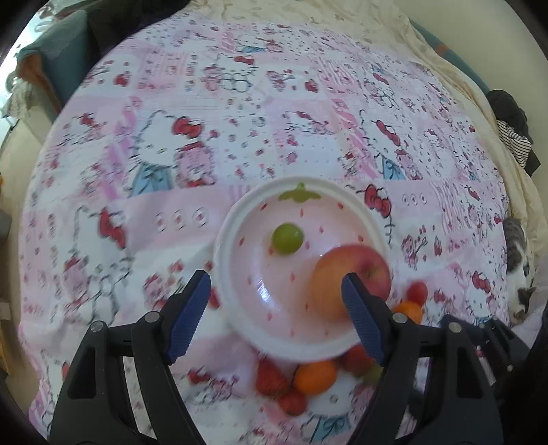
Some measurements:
(1) From this view, does the green grape appear narrower than 2.2 inches? Answer in JSON.
Solution: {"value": true}
(2) Toward which side of the image, left or right, must the red apple move to be horizontally centred? Answer in JSON.
Solution: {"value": "left"}
(3) What camera-frame translation would place the red apple located at (365,262) exactly where the white strawberry-print plate located at (239,219) is (left/right, up/down, forward/back)? (Unit: inches) Use signs: + is right and down and forward. Answer in JSON.
Solution: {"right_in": -4.5, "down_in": -1.5, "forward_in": 1.4}
(4) What displacement of the white strawberry-print plate located at (239,219), in camera-frame left/right, up/down and forward/back, would make it coincide with the green grape located at (286,237)? (Unit: inches) Positive means right and down and forward. Answer in JSON.
Solution: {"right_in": 1.8, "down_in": 0.7, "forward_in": 0.0}
